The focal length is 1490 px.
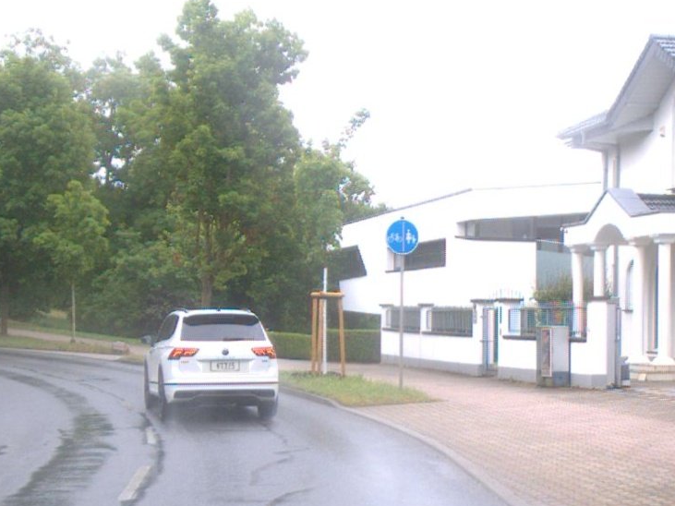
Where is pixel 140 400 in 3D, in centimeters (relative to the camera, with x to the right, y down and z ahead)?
(-350, 251, 2648)

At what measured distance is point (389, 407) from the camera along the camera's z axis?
75.9 feet

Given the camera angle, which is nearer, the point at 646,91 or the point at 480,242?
the point at 646,91

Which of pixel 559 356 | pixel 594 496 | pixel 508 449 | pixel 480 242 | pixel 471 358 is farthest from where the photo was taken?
pixel 480 242

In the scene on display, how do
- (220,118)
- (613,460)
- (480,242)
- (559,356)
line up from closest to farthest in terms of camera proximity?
(613,460) → (559,356) → (220,118) → (480,242)

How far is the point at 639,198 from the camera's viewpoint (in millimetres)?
34799

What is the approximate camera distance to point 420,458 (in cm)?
1580

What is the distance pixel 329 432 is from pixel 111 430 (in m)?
3.85

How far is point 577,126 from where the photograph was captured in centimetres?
4336

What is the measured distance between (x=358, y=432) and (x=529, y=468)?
16.7 feet

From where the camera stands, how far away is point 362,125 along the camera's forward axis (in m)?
31.4

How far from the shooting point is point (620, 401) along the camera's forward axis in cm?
2241

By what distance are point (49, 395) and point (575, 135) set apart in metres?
18.7

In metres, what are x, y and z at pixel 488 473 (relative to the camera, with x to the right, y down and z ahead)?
(1.47, 2.04, 14.43)

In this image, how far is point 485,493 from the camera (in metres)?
13.0

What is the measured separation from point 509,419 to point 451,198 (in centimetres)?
3932

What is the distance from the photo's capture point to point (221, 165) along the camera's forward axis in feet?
128

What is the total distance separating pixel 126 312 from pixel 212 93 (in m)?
39.0

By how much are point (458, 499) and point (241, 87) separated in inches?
1135

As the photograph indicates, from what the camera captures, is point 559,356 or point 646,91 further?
point 646,91

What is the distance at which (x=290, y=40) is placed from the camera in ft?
135

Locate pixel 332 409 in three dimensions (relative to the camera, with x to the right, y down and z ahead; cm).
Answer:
(-8, 234, 2327)
